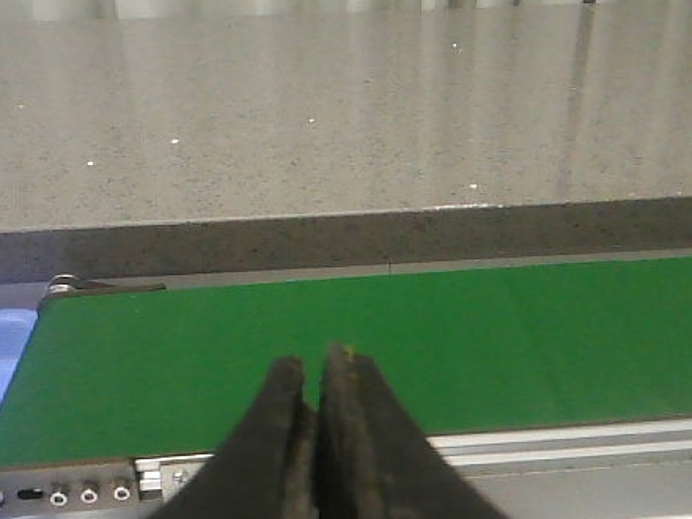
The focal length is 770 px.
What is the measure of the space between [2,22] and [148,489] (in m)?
0.906

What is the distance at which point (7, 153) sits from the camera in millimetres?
633

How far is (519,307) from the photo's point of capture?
470mm

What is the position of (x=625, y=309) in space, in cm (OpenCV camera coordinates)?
(16.7, 2.9, 47.0)

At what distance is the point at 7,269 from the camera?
1.732 feet

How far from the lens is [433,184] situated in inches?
22.50

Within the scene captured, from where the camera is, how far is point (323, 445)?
11.4cm

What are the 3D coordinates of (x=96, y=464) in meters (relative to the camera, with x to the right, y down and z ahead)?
(-0.116, 0.096, 0.362)

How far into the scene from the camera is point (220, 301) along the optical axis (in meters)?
0.481

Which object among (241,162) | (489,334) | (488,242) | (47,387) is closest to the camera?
(47,387)

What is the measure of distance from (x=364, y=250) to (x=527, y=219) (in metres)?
0.118

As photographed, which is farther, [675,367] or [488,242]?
[488,242]

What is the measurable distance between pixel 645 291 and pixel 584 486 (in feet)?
0.412

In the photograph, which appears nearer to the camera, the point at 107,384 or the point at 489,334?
the point at 107,384

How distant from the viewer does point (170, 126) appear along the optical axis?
0.690 metres

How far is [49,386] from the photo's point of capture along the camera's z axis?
41.3 cm

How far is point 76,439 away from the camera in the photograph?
378 millimetres

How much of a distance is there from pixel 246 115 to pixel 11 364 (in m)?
0.306

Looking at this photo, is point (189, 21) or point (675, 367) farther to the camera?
point (189, 21)

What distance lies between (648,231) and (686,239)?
31 millimetres

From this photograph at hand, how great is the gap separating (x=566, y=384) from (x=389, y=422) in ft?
1.104

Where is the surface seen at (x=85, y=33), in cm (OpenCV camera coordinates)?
(-34.3, -29.7, 100.4)

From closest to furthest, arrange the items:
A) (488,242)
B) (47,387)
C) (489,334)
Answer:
(47,387)
(489,334)
(488,242)
